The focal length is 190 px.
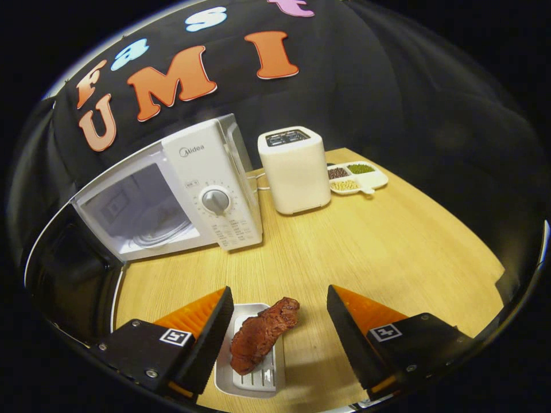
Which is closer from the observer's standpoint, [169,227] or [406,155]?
[169,227]

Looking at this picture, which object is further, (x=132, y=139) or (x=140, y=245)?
(x=132, y=139)

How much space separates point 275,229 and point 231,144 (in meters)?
0.20

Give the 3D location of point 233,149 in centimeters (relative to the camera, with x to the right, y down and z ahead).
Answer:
(-6.2, -9.8, 26.6)

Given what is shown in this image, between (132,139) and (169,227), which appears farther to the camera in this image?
(132,139)

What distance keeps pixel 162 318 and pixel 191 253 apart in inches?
11.57

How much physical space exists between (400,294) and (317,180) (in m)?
0.26

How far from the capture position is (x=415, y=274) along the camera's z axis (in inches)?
7.58

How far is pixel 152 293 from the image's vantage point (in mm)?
270

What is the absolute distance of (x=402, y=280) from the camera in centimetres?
19.4

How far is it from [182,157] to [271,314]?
0.755 ft

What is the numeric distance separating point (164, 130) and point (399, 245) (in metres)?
0.82

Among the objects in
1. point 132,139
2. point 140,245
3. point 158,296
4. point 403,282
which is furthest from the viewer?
point 132,139

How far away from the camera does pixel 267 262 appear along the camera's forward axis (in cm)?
29.1

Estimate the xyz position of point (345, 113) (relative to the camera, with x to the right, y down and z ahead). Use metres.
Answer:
(0.269, -0.420, 0.612)

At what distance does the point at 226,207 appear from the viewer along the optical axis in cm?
26.3

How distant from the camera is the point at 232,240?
308 mm

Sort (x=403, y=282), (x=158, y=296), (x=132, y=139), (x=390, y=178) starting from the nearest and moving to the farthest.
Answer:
(x=403, y=282), (x=158, y=296), (x=390, y=178), (x=132, y=139)

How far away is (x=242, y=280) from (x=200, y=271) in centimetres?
9.3

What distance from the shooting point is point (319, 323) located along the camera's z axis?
18.1cm

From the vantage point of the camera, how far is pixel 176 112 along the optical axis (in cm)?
54.5

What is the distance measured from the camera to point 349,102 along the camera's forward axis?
22.99 inches

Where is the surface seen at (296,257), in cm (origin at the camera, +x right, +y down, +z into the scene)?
(3.3, 9.2, 28.6)
